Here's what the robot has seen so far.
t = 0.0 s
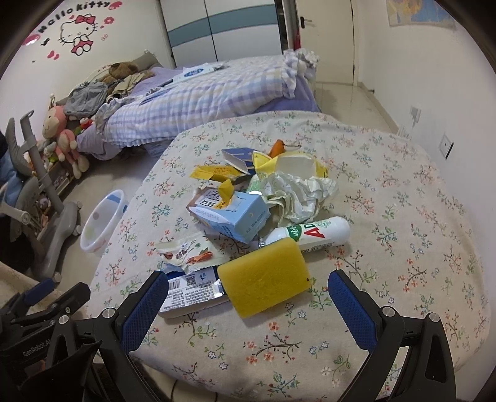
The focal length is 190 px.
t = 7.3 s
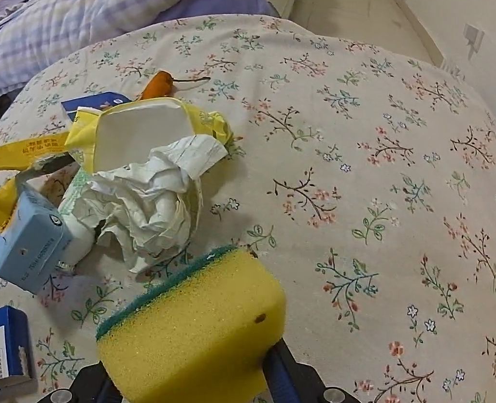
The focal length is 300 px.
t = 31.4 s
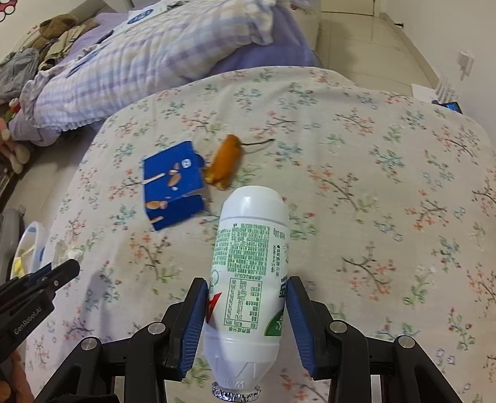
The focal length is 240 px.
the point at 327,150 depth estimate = 26.3 cm
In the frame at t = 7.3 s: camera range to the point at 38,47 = 49.3 cm
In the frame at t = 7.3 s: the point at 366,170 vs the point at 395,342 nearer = the point at 395,342
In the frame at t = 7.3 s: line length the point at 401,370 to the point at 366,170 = 16.1 cm
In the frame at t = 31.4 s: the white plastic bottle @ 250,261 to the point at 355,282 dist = 12.7 cm
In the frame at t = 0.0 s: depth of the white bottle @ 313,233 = 21.5 cm
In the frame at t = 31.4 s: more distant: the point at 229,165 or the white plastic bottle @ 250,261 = the point at 229,165
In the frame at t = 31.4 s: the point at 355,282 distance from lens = 18.3 cm
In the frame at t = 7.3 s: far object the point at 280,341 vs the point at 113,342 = the point at 280,341
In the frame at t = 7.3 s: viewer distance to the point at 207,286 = 9.0 cm
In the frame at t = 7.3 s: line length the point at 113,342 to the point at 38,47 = 72.1 cm
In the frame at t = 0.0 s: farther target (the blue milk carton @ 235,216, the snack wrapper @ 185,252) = the snack wrapper
